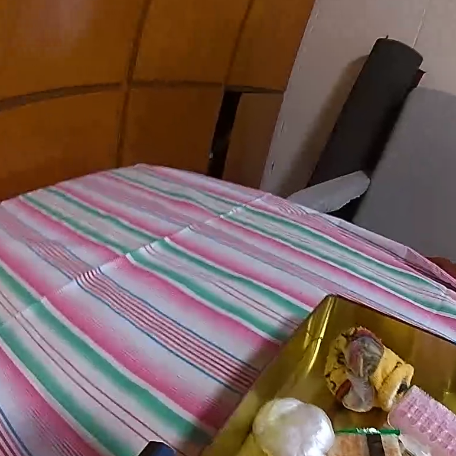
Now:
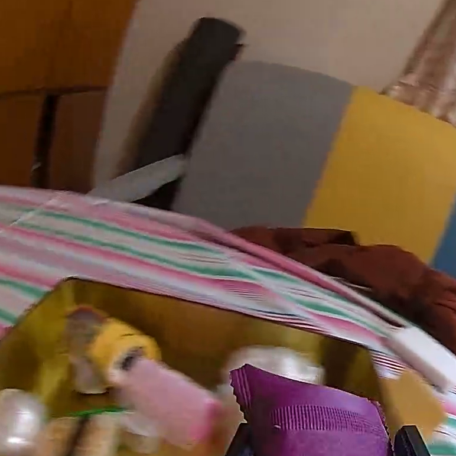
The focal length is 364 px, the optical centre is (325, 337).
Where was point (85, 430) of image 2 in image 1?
[385, 450]
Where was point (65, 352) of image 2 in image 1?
[341, 369]
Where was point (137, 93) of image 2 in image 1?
[313, 103]
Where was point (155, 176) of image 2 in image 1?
[345, 191]
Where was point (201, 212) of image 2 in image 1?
[380, 233]
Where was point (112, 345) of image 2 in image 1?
[390, 372]
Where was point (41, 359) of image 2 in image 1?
[298, 368]
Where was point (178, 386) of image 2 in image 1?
[446, 418]
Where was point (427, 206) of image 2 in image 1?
out of view
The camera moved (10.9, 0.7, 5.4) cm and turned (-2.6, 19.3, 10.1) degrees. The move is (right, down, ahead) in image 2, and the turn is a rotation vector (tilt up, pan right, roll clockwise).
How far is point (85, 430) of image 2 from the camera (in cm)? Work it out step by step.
Same point in image 1: (385, 450)
Lens distortion: too large to triangulate
Estimated depth ≈ 17.1 cm
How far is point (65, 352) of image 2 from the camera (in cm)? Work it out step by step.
Same point in image 1: (341, 369)
Lens distortion: too large to triangulate
Estimated depth ≈ 21.4 cm
